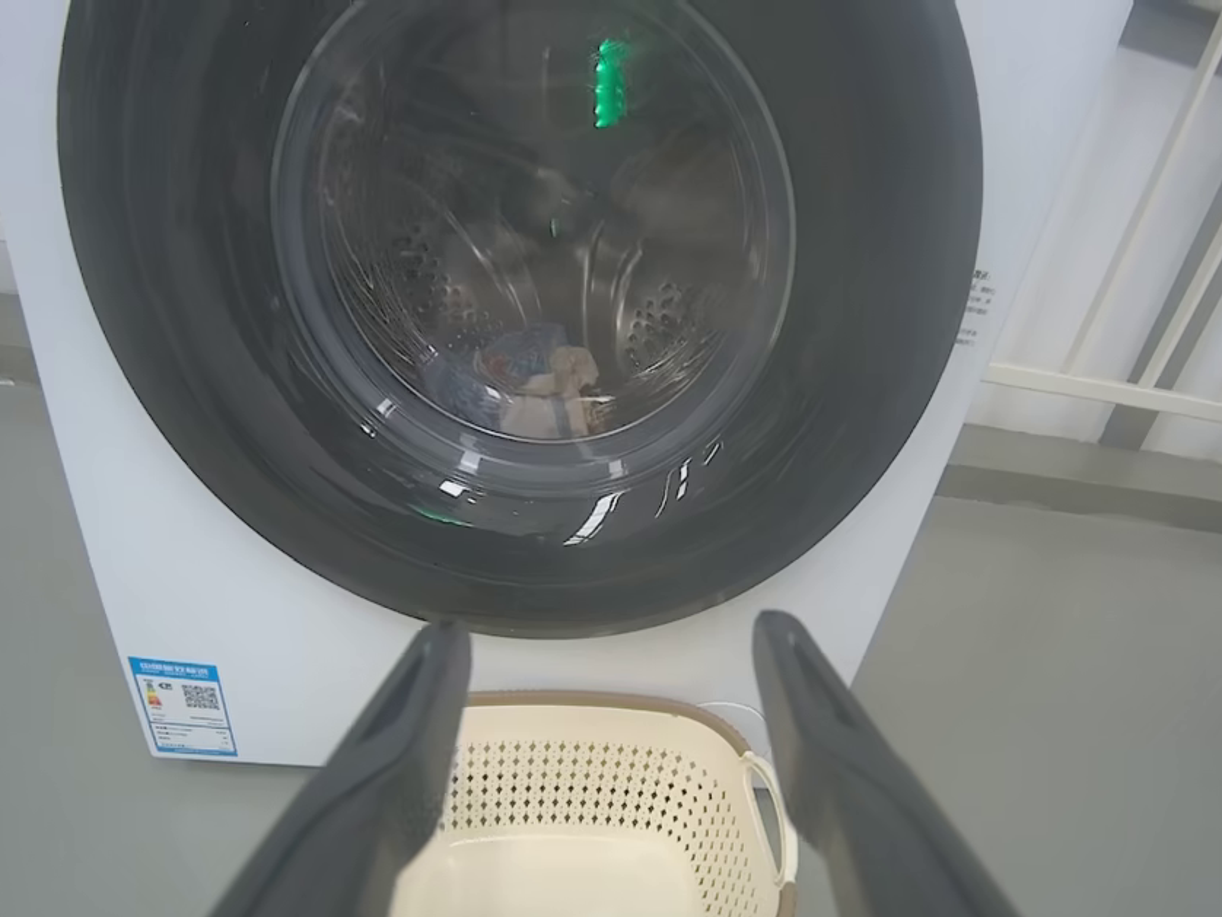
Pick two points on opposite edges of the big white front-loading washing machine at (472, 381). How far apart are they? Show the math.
Real size ≈ 56.7 cm
Edge pixels: (43, 381), (976, 381)
Size in pixels = 976 − 43 = 933 px
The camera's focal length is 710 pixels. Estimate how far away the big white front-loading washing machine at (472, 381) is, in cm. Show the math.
Depth = focal length × real size / size in pixels = 710 × 56.7 / 933 = 43.1 cm
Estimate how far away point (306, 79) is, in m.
0.350
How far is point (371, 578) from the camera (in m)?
0.457
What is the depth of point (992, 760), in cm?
75.1
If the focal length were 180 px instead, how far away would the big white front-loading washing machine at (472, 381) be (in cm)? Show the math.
Depth = focal length × real size / size in pixels = 180 × 56.7 / 933 = 10.9 cm
